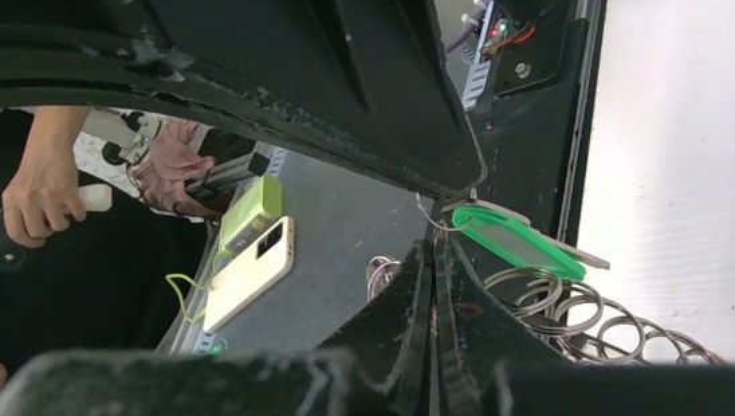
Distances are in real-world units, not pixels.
How far are the spot at <252, 87> and the spot at <411, 117> from each other?
0.040 m
Is the distance from the camera to the spot at <149, 132> smaller than the distance from the camera to the spot at <252, 87>?
no
Note to self: check how much farther the spot at <302, 348> is from the camera than the spot at <624, 313>.
0.246 m
Estimate how far the spot at <624, 313> lies from the spot at <149, 132> in the physical scene.
0.911 m
Find the distance between the spot at <411, 117> and the camera.
0.138 m
Nearer to camera: the spot at <616, 348>, or the spot at <673, 26>?
the spot at <616, 348>
How far are the spot at <616, 348> and the spot at <673, 26> from each other?
0.238 m
